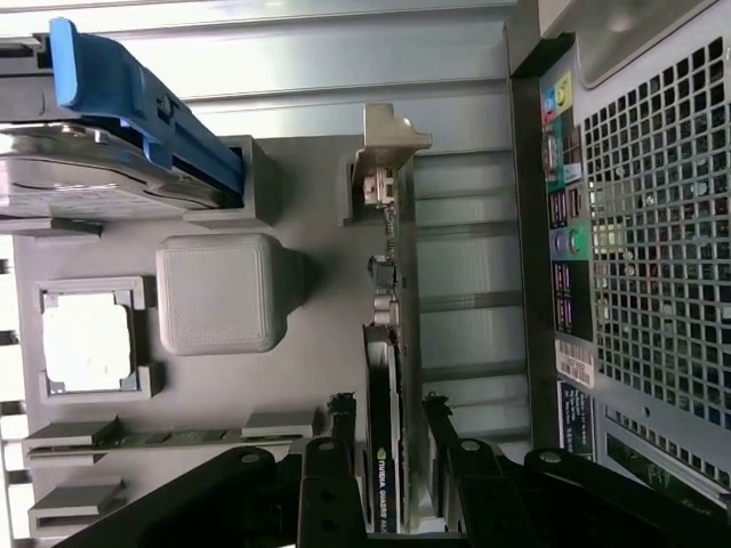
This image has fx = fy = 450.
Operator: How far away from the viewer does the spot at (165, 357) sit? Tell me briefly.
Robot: Looks like 24.7 centimeters.
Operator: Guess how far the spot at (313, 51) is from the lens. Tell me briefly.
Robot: About 24.6 centimeters.
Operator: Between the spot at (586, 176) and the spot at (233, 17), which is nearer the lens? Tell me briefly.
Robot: the spot at (586, 176)
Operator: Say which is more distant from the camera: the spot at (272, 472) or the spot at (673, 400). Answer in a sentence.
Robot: The spot at (673, 400) is further.
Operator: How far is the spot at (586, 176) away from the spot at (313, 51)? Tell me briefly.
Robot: Around 15.7 centimeters, point to point.
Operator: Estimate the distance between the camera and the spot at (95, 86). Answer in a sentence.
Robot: I'd say 8.9 centimeters.
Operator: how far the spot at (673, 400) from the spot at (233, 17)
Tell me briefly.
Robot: Estimated: 27.3 centimeters.
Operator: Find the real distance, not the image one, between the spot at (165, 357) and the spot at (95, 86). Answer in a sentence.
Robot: It's about 18.7 centimeters.
